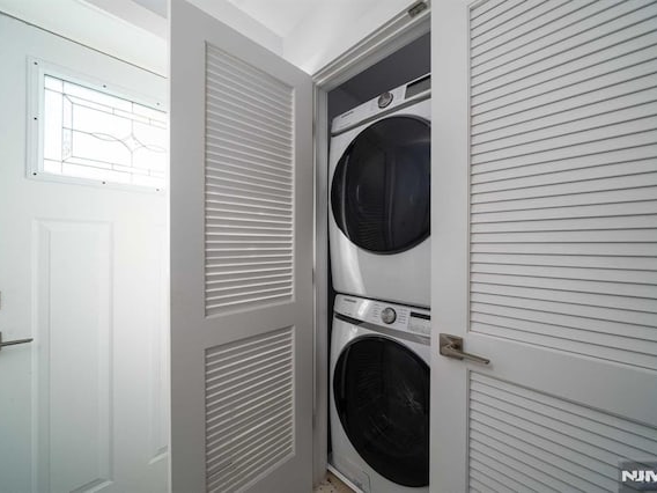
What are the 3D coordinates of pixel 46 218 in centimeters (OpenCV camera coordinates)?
(-108, -11, 90)

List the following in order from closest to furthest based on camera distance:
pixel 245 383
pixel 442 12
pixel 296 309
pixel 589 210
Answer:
pixel 589 210 < pixel 442 12 < pixel 245 383 < pixel 296 309

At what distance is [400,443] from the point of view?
3.34ft

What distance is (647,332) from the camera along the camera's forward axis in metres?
0.53

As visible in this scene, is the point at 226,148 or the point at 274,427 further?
the point at 274,427

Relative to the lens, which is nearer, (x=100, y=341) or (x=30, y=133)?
(x=30, y=133)

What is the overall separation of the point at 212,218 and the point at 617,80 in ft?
3.62

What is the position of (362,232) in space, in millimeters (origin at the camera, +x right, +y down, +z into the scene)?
(152, -66, 1128)

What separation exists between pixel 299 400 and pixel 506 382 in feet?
2.80

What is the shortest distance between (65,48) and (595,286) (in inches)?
75.8

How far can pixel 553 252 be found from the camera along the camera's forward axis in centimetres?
63

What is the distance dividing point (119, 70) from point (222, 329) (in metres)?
1.26

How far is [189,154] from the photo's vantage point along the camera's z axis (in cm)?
78

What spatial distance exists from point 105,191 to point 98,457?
115 centimetres

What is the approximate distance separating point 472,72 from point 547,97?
22 cm

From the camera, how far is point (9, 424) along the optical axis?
2.76 feet

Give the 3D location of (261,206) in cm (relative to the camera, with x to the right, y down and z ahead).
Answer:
(-28, -17, 101)

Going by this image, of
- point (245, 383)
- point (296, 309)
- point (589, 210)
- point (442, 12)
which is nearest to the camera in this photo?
point (589, 210)

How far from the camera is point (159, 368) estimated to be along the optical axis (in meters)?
1.22

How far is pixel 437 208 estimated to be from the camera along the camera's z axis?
81cm

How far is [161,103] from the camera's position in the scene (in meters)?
1.22

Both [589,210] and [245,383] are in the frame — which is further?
[245,383]

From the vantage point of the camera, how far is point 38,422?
0.90 m
